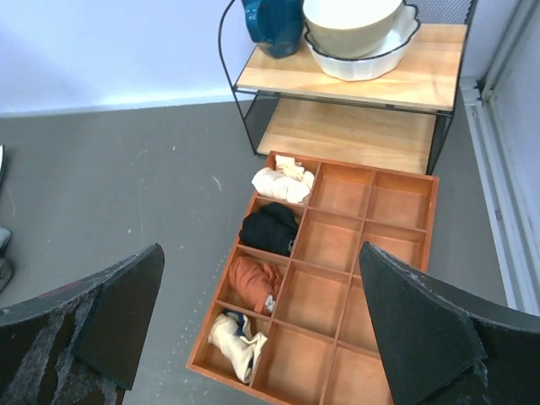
Is the gripper more to the left than the orange cloth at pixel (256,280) is? Reply YES or NO.
NO
How far should I advance the hand so its fingertips are level with the orange cloth? Tell me briefly.
Close to 5.2 inches.
